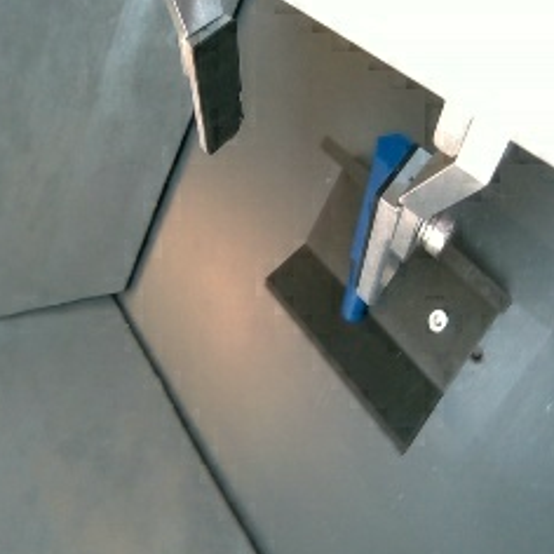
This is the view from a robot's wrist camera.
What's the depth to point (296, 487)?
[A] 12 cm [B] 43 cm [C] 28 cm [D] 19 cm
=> [C] 28 cm
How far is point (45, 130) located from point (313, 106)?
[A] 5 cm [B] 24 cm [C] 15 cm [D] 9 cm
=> [B] 24 cm
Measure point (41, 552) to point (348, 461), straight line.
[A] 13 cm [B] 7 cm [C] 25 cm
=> [C] 25 cm
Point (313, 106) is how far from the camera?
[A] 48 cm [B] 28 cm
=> [B] 28 cm
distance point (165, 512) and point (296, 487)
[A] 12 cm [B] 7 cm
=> [A] 12 cm
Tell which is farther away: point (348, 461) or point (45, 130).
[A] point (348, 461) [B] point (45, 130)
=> [B] point (45, 130)
